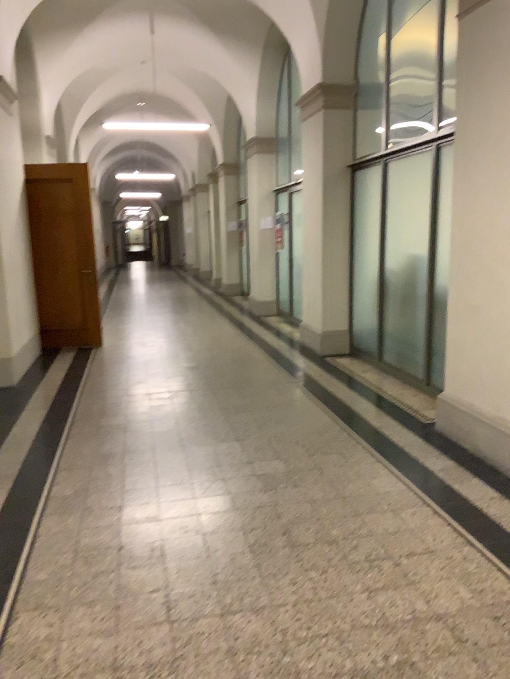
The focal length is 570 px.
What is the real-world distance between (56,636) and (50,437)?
2.22 metres

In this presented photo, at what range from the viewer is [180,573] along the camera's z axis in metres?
2.47

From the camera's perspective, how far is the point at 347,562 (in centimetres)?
253

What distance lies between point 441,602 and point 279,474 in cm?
136

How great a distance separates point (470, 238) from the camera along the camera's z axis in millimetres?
3760

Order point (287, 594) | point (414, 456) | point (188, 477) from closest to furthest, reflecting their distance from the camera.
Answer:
1. point (287, 594)
2. point (188, 477)
3. point (414, 456)

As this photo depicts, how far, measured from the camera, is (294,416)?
14.8ft

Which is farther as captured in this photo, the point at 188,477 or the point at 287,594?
the point at 188,477

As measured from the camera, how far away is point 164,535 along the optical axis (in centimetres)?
277

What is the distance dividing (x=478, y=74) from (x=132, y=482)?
327cm

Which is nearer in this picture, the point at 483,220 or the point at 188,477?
the point at 188,477

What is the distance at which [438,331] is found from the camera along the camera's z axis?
4.07m

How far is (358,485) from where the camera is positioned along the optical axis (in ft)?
10.8

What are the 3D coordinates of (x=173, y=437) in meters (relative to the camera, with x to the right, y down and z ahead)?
(-0.58, 0.76, 4.06)

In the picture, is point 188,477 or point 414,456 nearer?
point 188,477

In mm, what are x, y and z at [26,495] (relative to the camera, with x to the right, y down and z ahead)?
(-1297, 937, 3225)

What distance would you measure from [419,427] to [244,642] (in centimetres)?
254

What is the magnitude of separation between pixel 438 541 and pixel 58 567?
176cm

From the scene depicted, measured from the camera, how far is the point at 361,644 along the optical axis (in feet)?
6.65

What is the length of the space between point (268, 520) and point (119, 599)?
890 millimetres

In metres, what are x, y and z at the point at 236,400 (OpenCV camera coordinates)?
(-0.15, 0.59, 4.86)

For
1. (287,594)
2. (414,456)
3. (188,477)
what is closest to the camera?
(287,594)

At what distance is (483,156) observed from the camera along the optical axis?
3.61 metres
